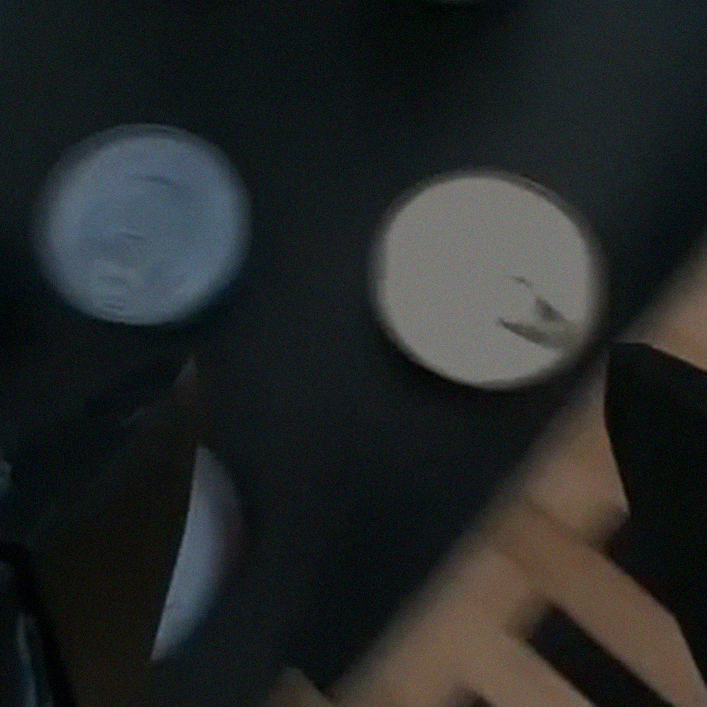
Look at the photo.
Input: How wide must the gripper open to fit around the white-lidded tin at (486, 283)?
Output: 89 millimeters
